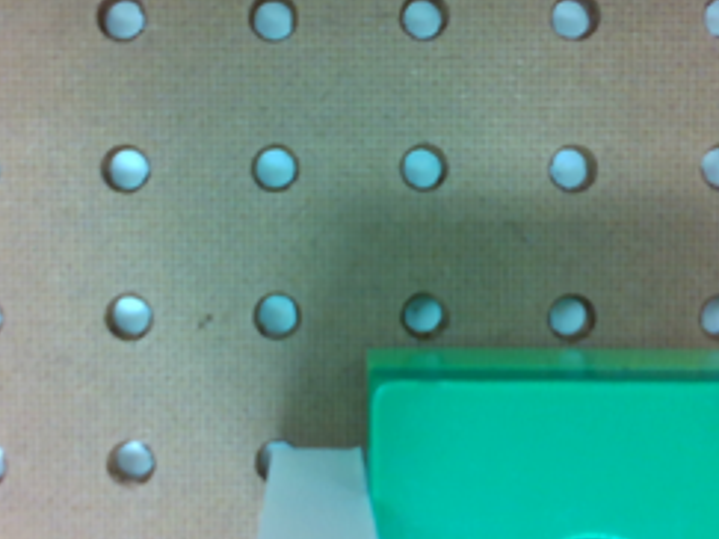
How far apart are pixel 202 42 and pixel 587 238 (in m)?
0.073

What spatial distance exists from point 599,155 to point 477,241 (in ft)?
0.082

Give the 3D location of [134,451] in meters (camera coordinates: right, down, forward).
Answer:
(-0.039, 0.031, 0.158)

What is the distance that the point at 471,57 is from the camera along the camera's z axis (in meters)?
0.152

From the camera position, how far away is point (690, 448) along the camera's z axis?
0.405ft

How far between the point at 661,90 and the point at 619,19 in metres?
0.014

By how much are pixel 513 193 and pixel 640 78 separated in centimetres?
2.8

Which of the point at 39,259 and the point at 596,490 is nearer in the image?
the point at 596,490

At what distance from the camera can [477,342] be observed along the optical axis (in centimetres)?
15.6

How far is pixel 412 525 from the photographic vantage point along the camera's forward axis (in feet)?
0.409

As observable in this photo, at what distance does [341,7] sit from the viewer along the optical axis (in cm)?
15.1

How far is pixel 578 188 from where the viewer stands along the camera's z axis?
15.6cm

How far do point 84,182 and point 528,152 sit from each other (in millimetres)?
75

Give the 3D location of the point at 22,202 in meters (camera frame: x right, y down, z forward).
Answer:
(-0.057, -0.011, 0.153)

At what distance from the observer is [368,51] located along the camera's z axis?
0.152 meters

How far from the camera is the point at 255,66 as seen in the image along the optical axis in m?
0.152

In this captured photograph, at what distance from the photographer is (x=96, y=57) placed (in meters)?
0.151

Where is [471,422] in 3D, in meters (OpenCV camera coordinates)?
(0.015, 0.021, 0.124)

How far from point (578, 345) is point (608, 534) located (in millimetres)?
40

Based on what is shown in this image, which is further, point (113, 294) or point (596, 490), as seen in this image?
point (113, 294)

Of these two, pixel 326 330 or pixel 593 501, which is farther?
pixel 326 330
